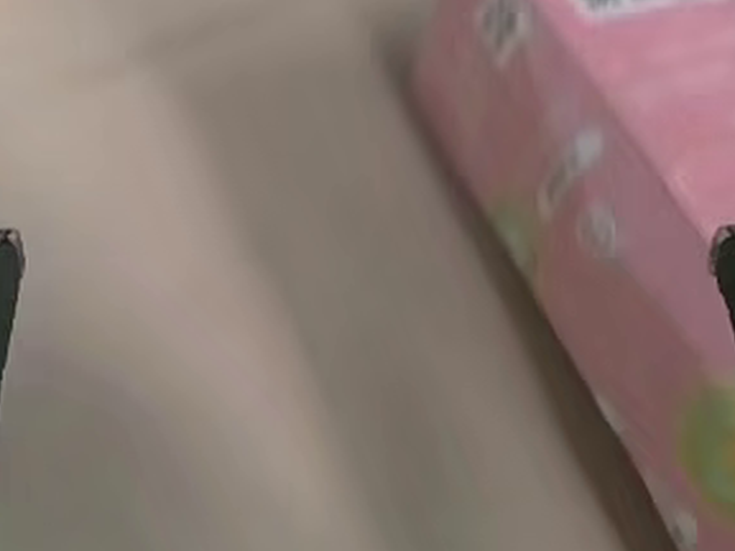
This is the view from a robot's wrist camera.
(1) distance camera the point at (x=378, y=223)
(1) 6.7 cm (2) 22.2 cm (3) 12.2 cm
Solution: (2)
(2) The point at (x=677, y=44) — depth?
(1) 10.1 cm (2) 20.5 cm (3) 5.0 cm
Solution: (2)
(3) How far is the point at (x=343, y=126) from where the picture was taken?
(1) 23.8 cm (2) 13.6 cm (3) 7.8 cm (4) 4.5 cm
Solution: (1)
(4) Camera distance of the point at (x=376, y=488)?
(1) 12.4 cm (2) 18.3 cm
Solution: (2)
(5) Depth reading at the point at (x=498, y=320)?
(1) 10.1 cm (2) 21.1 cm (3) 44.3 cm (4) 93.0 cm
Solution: (2)
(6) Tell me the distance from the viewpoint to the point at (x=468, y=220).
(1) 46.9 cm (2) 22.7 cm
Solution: (2)
